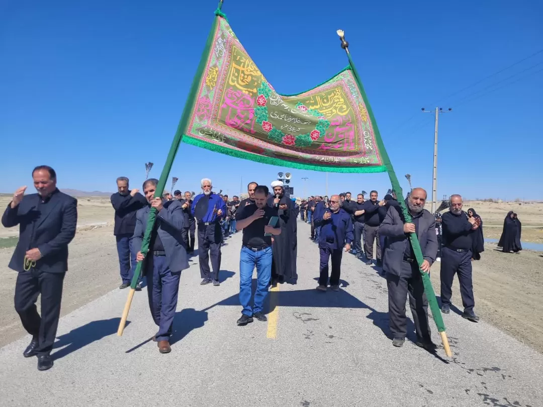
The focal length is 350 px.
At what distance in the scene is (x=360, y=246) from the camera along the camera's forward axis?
40.5 ft

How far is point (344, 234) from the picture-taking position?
7211mm

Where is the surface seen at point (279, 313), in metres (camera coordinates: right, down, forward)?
(0.12, 1.77, 5.66)

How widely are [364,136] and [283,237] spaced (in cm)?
346

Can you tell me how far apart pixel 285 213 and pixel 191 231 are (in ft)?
18.3

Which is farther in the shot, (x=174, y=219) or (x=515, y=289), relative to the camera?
(x=515, y=289)

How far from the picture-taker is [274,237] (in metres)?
7.63

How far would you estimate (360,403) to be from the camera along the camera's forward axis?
10.2ft

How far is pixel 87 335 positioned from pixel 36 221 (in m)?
1.67

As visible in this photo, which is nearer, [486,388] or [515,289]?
[486,388]

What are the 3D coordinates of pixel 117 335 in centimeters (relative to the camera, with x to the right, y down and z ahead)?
(-198, 170, 455)

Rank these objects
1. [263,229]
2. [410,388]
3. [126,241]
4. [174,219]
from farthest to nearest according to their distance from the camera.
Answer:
[126,241] → [263,229] → [174,219] → [410,388]

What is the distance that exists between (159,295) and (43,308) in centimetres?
124

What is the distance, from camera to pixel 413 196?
15.3ft

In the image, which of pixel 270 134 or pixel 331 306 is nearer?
pixel 270 134

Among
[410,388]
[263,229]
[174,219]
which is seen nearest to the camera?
[410,388]

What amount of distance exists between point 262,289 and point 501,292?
562 cm

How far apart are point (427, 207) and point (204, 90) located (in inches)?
2411

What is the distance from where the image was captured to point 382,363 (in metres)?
3.93

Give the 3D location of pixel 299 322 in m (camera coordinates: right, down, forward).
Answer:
(0.41, 1.77, 5.24)

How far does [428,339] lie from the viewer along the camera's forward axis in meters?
4.41

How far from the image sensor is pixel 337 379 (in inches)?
138

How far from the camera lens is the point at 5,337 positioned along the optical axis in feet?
14.6
